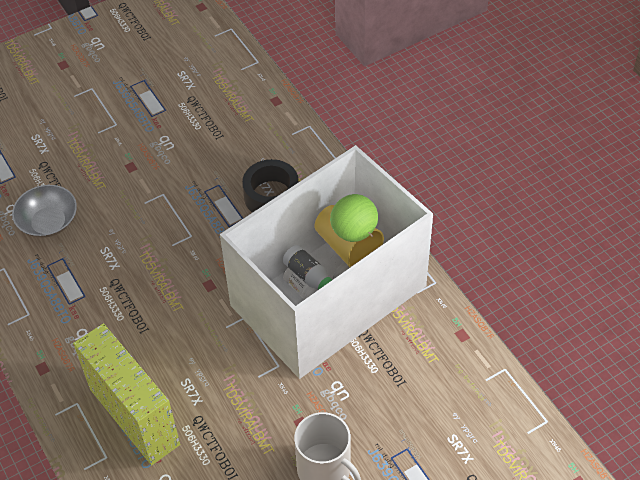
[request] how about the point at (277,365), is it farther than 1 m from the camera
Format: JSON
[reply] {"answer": true}
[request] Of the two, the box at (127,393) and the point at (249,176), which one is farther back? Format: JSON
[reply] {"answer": "point at (249,176)"}
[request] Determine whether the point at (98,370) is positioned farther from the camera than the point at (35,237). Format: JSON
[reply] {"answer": false}
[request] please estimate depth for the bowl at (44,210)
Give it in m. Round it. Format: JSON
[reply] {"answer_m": 2.3}
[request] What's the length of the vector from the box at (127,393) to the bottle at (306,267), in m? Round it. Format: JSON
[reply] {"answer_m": 0.4}
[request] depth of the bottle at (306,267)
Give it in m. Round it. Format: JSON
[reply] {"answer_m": 2.1}
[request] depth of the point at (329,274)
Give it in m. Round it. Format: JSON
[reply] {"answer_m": 2.2}
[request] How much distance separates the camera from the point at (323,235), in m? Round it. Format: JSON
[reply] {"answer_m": 2.1}
